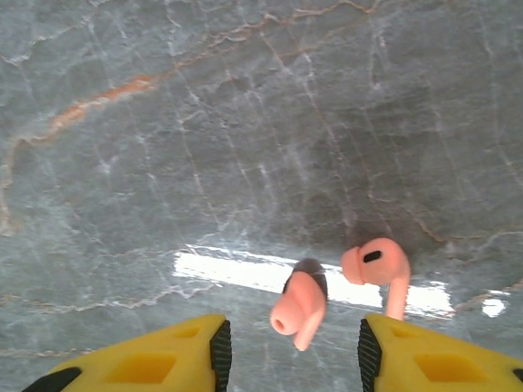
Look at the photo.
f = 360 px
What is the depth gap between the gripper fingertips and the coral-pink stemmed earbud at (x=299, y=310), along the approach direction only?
Approximately 2.5 centimetres.

